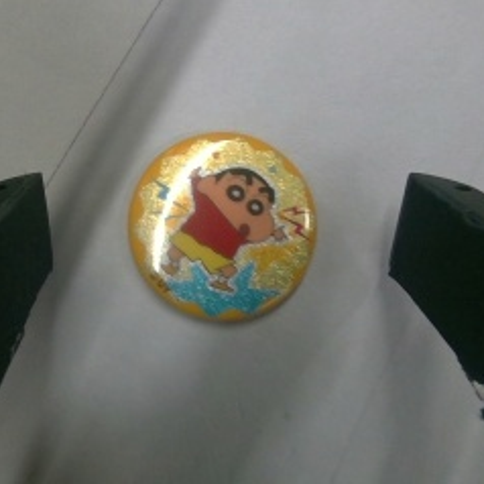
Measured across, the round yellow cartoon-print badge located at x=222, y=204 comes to 4 cm.
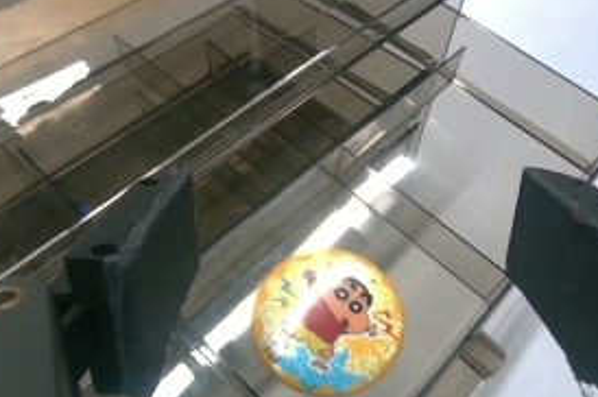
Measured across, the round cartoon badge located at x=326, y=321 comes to 4 cm.
